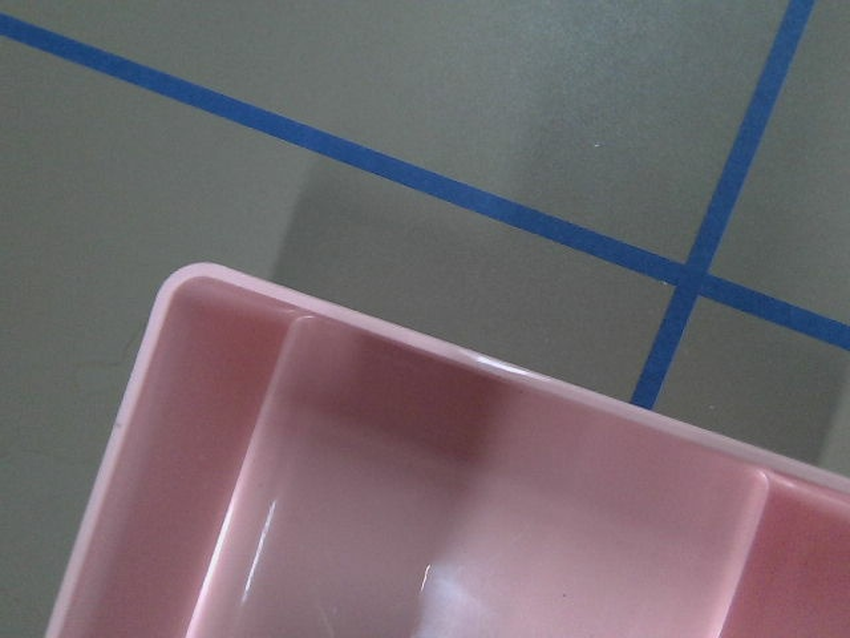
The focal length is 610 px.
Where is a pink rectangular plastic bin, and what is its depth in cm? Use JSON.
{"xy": [323, 471], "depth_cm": 27.8}
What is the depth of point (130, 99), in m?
0.294
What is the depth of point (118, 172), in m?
0.294
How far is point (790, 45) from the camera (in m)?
0.267
